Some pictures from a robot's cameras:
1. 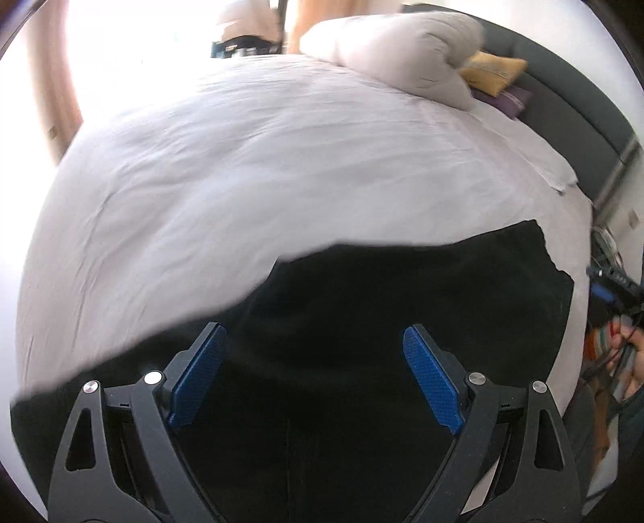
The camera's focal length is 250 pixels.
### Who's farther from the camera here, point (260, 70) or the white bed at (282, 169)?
Point (260, 70)

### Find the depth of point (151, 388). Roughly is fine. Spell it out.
Six centimetres

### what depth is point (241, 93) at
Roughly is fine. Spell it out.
Fifty-four centimetres

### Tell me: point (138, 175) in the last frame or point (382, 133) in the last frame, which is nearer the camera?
Point (138, 175) in the last frame

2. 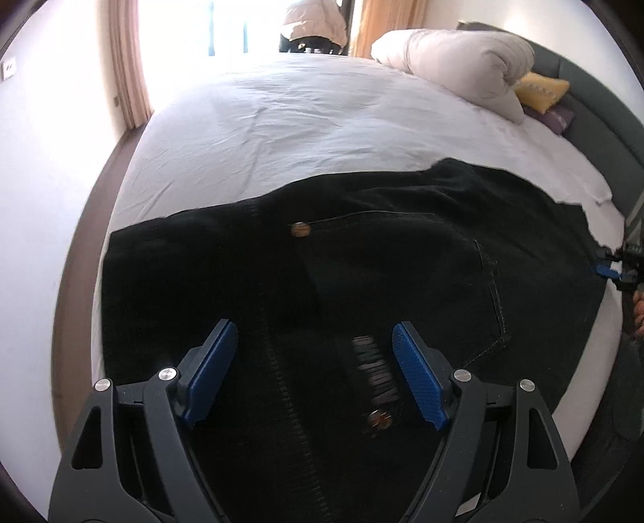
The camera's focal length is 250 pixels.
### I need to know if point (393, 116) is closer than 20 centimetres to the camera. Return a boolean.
False

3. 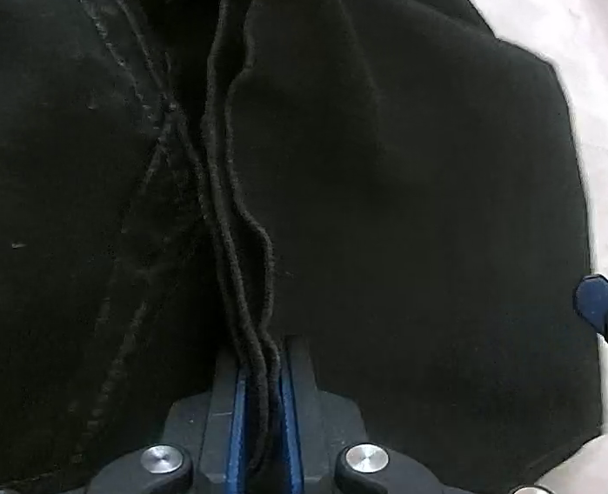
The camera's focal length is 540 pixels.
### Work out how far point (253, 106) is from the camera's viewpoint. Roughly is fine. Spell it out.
Fourteen centimetres

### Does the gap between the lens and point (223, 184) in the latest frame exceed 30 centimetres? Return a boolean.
False

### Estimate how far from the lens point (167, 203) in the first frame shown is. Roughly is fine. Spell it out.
Twenty-seven centimetres

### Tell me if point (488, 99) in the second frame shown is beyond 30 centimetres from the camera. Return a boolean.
True

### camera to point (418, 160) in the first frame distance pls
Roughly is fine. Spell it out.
Forty-three centimetres

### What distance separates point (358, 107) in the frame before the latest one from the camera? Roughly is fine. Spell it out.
Forty-five centimetres

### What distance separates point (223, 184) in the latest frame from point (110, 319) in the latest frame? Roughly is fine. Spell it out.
Four centimetres

